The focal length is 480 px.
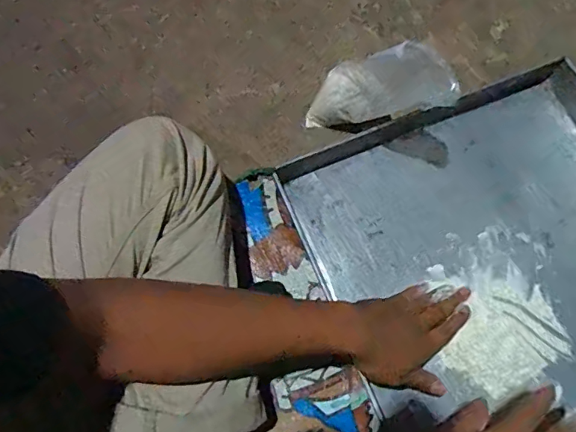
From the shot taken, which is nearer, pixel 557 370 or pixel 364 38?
pixel 557 370

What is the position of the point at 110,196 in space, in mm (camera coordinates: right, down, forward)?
(-165, -18, 435)

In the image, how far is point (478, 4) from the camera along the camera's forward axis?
0.737 metres

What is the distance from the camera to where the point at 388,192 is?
631mm

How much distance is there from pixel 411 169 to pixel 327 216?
127 mm

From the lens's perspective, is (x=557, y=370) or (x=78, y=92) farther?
(x=78, y=92)

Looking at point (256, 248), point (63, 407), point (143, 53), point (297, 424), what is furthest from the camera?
point (143, 53)

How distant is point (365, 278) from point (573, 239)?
25.9 centimetres

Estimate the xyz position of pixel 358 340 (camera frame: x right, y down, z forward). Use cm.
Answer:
(6.6, 11.8, 45.8)

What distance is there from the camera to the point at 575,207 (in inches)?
24.53

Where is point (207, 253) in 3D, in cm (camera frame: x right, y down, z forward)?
(-7.9, 3.6, 46.7)

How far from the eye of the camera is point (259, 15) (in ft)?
2.370

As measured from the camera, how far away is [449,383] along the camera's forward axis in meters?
0.555

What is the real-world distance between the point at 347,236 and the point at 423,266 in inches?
3.86

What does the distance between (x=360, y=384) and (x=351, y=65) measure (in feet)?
1.245

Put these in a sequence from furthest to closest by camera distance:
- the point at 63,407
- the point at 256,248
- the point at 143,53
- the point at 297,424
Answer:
the point at 143,53
the point at 256,248
the point at 297,424
the point at 63,407

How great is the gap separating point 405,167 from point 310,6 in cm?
29.5

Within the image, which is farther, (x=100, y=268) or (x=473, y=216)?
(x=473, y=216)

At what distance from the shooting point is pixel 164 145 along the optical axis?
463 millimetres

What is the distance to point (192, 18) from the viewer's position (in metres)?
0.686

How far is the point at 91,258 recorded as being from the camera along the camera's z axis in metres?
0.426

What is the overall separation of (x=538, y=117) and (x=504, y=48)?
125 millimetres

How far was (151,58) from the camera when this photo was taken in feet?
2.278
